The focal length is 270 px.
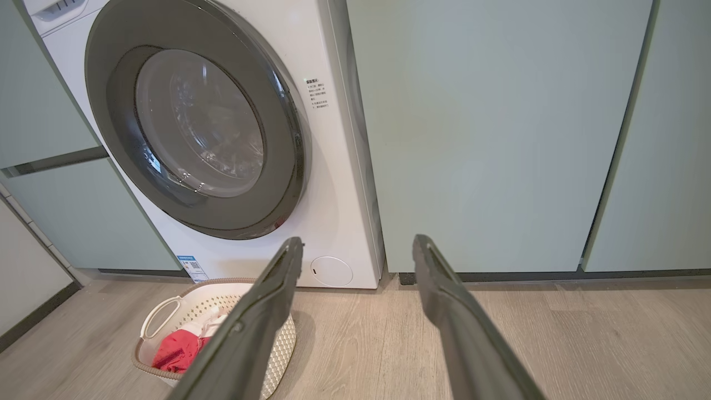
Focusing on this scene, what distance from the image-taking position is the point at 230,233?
63.9 centimetres

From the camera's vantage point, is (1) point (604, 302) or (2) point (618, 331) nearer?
(2) point (618, 331)

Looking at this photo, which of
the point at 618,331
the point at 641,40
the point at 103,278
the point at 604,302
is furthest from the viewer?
the point at 103,278

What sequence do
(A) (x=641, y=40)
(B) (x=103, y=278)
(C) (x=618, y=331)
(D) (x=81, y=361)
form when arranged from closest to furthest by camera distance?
(A) (x=641, y=40)
(C) (x=618, y=331)
(D) (x=81, y=361)
(B) (x=103, y=278)

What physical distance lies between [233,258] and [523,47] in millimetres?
794

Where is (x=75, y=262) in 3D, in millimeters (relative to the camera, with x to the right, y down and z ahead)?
(-1052, 229, 967)

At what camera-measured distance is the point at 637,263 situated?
54.0cm

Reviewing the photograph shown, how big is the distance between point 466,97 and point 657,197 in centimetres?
40.2

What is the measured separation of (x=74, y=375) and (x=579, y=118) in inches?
50.81

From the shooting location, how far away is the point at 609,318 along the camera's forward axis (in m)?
0.557

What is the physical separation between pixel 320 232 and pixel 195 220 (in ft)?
1.014

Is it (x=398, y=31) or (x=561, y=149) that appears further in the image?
(x=561, y=149)

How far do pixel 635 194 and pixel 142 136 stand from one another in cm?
100.0

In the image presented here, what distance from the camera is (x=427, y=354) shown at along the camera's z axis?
56.2cm

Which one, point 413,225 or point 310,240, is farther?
point 310,240

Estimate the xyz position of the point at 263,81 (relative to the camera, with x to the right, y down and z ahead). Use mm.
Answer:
(-152, -198, 440)

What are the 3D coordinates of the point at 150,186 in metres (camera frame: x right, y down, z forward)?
(-0.486, -0.034, 0.630)

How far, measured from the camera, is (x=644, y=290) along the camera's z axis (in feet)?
1.947

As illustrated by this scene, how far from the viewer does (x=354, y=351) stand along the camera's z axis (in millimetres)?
596

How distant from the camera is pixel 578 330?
0.547 meters

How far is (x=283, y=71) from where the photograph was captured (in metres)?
0.441

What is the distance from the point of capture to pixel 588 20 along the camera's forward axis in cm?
35.6

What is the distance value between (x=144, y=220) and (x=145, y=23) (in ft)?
1.756
